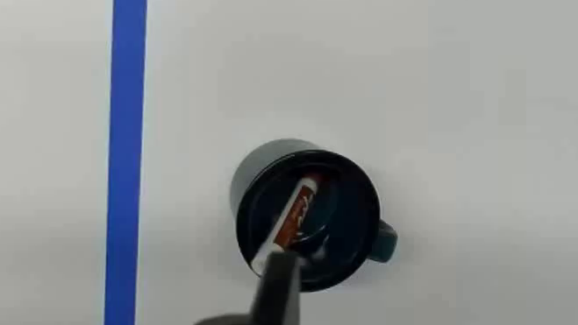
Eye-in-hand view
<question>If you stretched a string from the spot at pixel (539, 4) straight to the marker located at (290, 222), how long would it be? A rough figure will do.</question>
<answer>approx. 29 cm</answer>
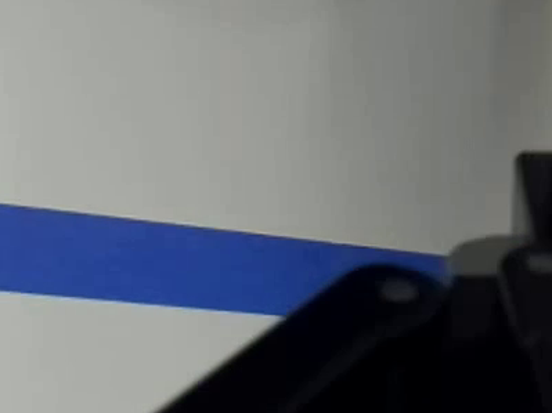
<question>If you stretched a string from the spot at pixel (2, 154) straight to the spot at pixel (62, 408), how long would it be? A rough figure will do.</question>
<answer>approx. 7 cm</answer>
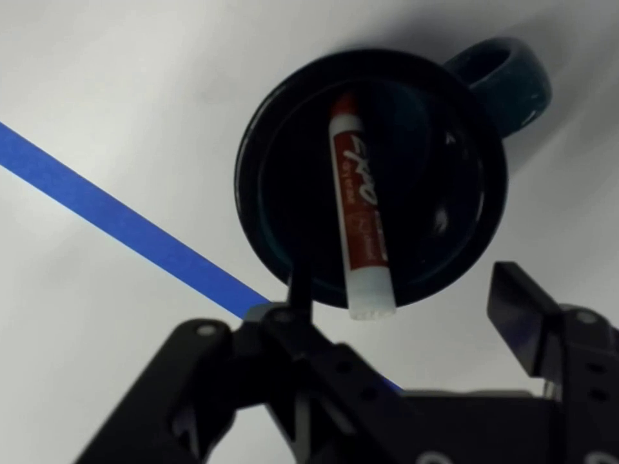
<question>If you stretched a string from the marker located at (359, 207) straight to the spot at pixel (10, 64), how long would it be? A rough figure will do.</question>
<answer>approx. 20 cm</answer>
